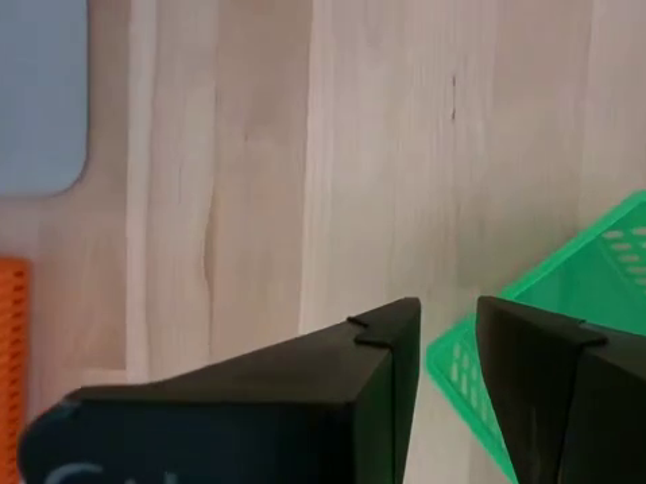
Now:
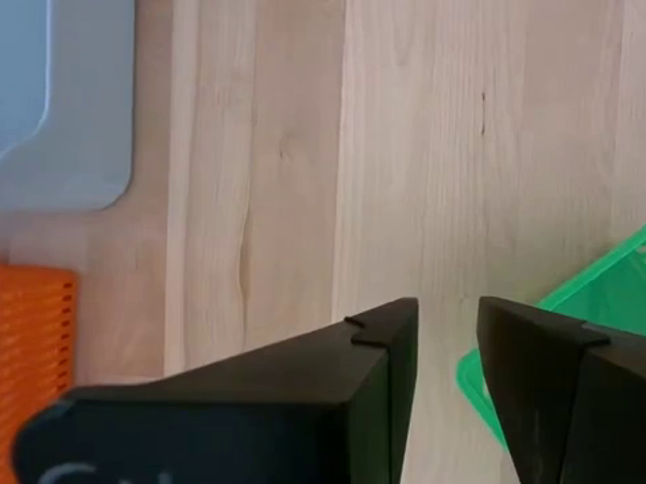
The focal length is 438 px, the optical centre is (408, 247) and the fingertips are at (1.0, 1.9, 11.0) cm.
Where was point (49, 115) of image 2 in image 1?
out of view
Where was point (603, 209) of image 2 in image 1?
[571, 195]
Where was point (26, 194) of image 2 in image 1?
out of view
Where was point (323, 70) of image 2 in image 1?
[290, 49]
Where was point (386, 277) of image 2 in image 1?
[357, 265]
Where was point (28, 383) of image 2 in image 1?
out of view
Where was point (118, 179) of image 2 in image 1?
[73, 162]
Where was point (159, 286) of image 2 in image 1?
[119, 275]
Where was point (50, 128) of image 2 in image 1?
out of view
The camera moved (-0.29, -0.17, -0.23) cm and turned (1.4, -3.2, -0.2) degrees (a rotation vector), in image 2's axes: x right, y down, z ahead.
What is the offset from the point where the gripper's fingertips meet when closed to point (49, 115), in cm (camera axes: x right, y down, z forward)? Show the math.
Match in image 1: out of view, so can't triangulate
Estimated depth: about 17.9 cm
Right of the camera: about -14.9 cm
Down from the camera: about -5.5 cm
Offset = (right, down, depth) - fingertips = (-14.9, -5.5, 17.9) - (1.0, 1.9, 11.0) = (-15.9, -7.4, 6.9) cm
If I closed now, would that point be between the fingertips? no
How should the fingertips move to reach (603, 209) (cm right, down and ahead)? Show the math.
Match in image 1: (571, 195)
Lens distortion: small
Corrected for the turn = (571, 195) rotated by (-1.4, 3.2, 0.2) degrees = (599, 205)
Disparity in x = 599 - 603 = -4 px, too small to triangulate
Estimated depth: about 21.6 cm
Right of the camera = (x - centre x) * depth / focal length = (603 - 408) * 21.6 / 438 = 9.6 cm
Down from the camera = (y - centre y) * depth / focal length = (209 - 247) * 21.6 / 438 = -1.9 cm
Offset = (right, down, depth) - fingertips = (9.6, -1.9, 21.6) - (1.0, 1.9, 11.0) = (8.6, -3.8, 10.6) cm
If I closed now, would that point be between the fingertips? no
